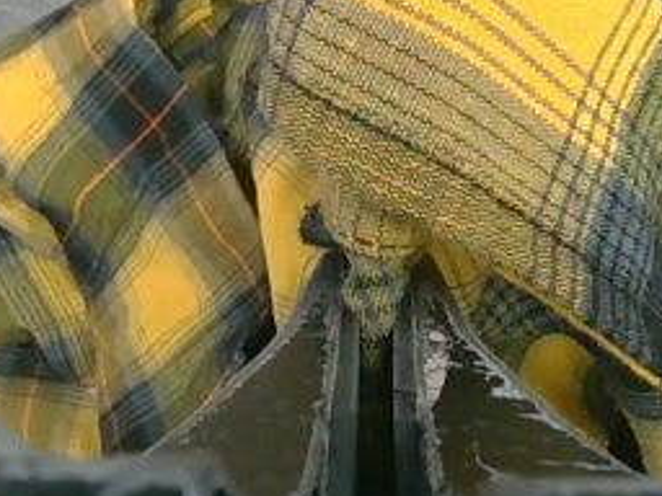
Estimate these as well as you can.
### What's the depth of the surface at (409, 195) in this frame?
Maybe 10.8 centimetres.

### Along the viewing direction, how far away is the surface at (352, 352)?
Somewhere near 10.9 centimetres.

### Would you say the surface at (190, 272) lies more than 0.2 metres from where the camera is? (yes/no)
yes

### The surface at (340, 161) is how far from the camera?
Around 10.7 centimetres.

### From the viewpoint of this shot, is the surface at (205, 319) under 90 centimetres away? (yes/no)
yes

